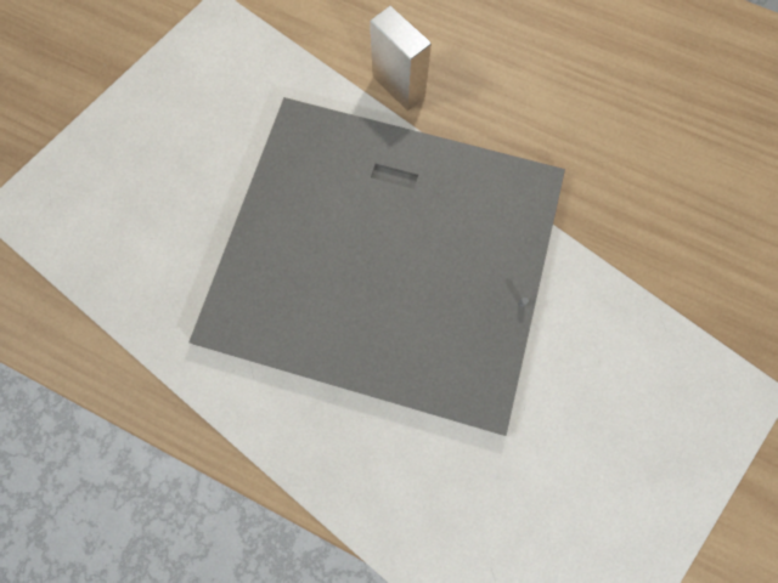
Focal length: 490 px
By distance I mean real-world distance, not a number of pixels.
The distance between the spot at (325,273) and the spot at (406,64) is 15.0 cm.
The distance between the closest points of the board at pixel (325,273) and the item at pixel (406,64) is 2.1 cm.
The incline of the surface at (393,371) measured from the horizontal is 0 deg.
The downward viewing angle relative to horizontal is 76 deg.
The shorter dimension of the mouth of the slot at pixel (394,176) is 1.2 cm.
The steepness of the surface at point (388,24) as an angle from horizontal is 1 deg.
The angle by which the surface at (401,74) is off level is 90 deg.
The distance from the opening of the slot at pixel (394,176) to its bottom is 0.4 cm.
